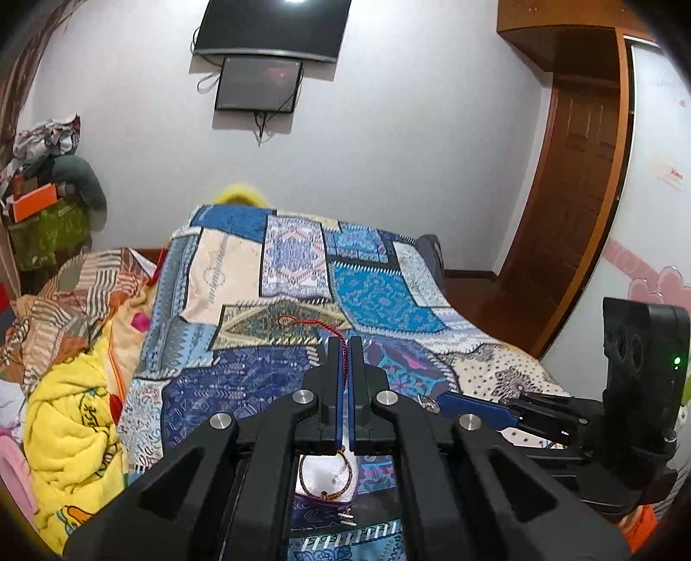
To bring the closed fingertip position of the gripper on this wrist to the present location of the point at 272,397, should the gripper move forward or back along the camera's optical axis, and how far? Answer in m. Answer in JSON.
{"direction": "forward", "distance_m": 0.154}

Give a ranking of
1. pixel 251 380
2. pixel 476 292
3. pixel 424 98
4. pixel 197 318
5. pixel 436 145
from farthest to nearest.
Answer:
pixel 476 292, pixel 436 145, pixel 424 98, pixel 197 318, pixel 251 380

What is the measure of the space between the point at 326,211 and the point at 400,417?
1.494m

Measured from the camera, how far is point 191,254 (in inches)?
20.62

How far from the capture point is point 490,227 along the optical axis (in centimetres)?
189.7

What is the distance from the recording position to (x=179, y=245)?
0.533 meters

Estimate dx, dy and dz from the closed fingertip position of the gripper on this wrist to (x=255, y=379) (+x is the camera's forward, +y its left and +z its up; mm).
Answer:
(164, 112, -89)

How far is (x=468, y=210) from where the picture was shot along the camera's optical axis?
1.753 metres

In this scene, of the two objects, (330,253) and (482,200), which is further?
(482,200)

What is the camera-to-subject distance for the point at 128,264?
68.2cm

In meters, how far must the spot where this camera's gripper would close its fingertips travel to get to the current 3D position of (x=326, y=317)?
0.350

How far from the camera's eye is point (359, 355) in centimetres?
10.8

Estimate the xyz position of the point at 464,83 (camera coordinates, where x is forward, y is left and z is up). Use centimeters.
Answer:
(122.7, -75.5, 124.7)

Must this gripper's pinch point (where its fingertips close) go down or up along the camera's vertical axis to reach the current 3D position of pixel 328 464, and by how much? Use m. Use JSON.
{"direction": "down", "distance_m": 0.149}

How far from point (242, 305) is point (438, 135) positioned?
59.18 inches

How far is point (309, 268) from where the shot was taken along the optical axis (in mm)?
664

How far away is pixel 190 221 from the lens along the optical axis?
0.597 meters

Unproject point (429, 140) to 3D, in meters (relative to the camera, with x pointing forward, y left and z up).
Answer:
(1.400, -0.500, 0.835)

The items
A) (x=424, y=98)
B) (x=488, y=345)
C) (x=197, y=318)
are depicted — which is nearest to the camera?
(x=197, y=318)

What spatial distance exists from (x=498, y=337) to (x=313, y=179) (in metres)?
1.513

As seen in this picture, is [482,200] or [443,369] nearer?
[443,369]

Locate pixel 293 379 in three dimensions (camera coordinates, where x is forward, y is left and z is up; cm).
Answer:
(30.9, 6.6, -12.6)

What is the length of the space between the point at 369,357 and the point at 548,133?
2.288 meters

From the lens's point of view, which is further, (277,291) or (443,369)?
(277,291)

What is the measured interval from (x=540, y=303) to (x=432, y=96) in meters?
1.636

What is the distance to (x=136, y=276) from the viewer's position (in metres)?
0.683

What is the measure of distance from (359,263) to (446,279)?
1481 mm
